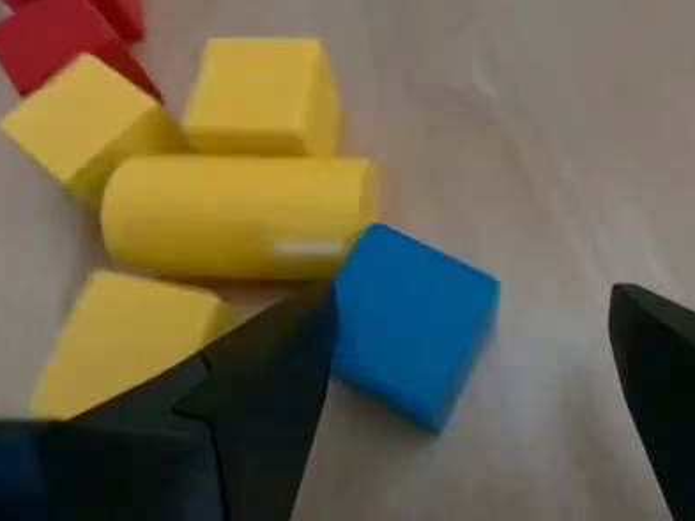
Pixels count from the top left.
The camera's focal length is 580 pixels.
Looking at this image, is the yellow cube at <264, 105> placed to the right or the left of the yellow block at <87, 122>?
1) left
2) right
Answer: 2
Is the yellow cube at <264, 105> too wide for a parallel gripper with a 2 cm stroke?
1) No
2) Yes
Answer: 2
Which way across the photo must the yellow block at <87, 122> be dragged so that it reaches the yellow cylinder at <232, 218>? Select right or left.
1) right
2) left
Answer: 1
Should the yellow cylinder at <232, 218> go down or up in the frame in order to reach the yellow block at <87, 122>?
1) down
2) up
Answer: 2
